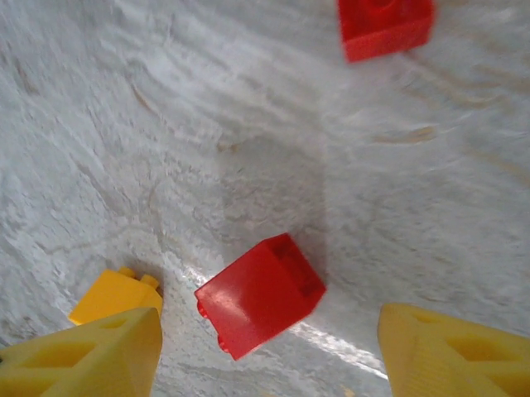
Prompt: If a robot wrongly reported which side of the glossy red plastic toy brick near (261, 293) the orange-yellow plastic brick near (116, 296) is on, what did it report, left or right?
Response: right

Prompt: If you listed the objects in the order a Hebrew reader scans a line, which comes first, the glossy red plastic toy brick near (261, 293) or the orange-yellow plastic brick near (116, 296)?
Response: the glossy red plastic toy brick

